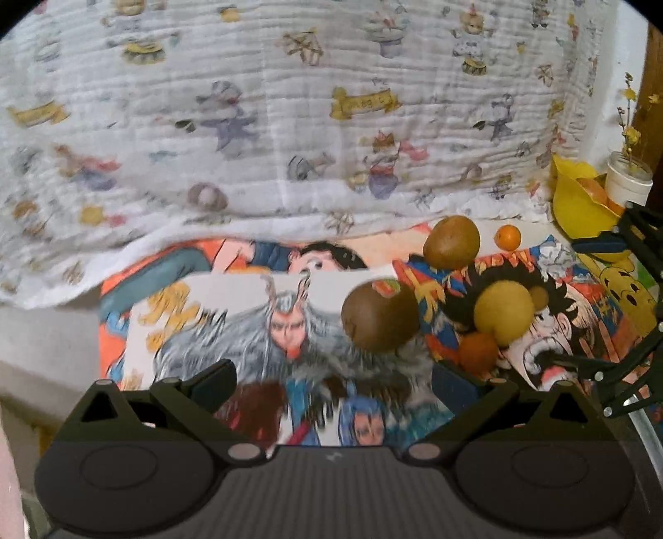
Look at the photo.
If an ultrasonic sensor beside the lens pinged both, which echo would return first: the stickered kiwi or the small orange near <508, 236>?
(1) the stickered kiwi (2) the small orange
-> (1)
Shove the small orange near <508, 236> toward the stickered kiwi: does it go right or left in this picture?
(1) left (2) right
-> (1)
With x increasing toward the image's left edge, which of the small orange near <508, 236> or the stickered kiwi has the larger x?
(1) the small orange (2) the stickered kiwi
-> (2)
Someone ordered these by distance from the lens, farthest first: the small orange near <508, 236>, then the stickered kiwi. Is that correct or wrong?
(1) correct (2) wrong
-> (1)
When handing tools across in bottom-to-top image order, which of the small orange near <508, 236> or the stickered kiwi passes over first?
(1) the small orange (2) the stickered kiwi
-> (2)
